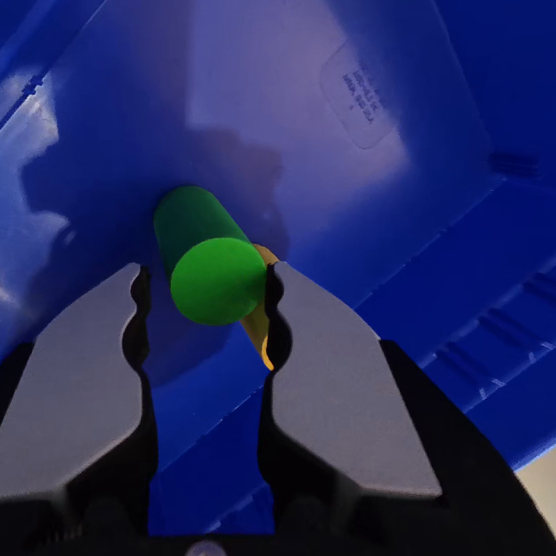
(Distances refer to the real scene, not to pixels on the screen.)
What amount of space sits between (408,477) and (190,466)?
198 mm

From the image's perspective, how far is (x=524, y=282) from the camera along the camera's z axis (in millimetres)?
196

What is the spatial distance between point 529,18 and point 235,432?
0.732 feet

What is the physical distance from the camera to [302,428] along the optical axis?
74 millimetres

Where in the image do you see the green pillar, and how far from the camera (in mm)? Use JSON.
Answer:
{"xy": [200, 253], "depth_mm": 119}

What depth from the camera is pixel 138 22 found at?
5.24 inches

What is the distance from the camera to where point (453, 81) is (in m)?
0.19

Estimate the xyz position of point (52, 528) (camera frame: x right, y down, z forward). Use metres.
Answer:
(-0.036, 0.040, 0.056)

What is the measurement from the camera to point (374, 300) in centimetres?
23.1

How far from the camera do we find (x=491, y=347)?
0.615ft

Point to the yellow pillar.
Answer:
[259, 322]

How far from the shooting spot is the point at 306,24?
15.7cm

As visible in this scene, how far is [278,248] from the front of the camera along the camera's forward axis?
19.8 centimetres

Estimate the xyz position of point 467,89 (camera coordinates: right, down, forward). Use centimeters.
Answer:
(8.2, -8.4, 19.8)

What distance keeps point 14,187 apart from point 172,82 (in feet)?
0.24
